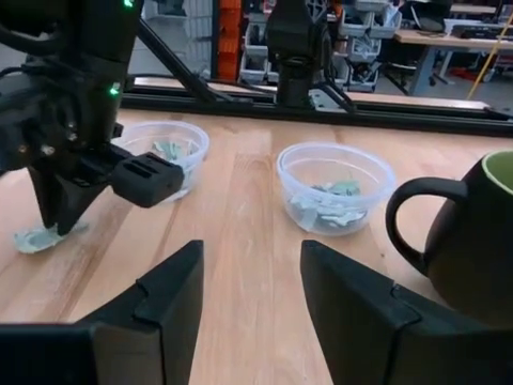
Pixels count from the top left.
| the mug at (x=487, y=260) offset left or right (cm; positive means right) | +15.0 |
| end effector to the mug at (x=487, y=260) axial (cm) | 8.1 |
